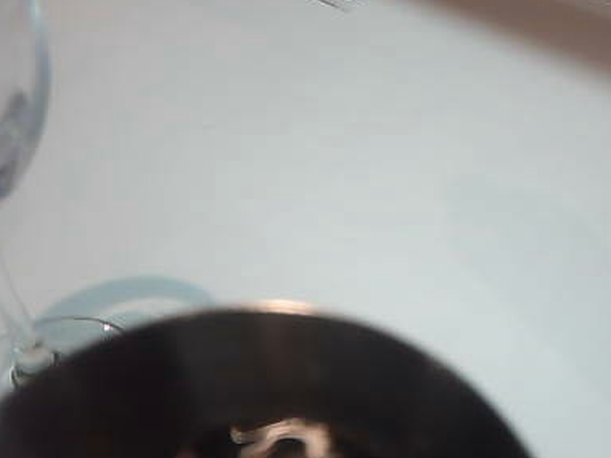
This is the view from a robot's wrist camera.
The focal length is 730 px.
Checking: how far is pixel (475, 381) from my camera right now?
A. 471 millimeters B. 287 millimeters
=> B
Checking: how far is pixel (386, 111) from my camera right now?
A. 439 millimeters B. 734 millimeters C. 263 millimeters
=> A
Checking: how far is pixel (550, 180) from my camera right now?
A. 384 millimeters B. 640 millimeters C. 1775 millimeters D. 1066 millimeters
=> A
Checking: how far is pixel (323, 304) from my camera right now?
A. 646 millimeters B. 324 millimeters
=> B
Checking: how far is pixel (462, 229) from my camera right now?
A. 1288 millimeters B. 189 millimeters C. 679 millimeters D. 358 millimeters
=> D
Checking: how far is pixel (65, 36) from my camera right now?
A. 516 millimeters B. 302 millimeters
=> A
